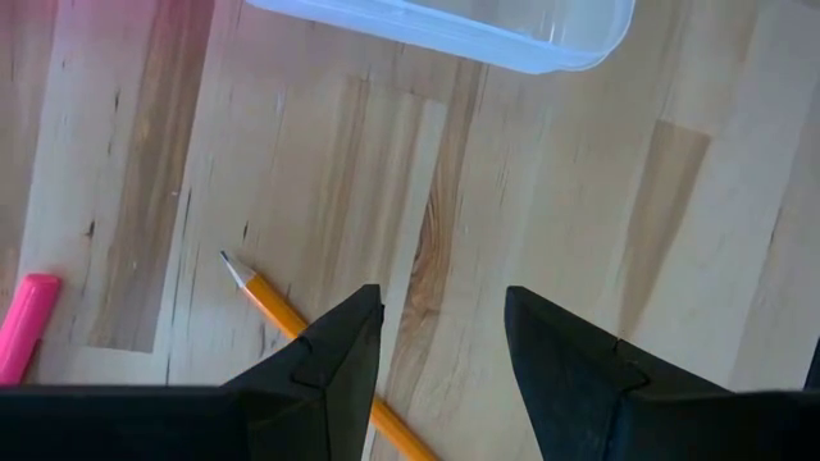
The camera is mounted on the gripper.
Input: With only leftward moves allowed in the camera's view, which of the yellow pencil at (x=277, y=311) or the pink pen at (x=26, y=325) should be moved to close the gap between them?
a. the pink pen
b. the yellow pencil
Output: b
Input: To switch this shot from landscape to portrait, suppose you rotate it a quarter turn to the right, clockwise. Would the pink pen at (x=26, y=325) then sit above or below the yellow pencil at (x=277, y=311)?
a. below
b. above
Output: b
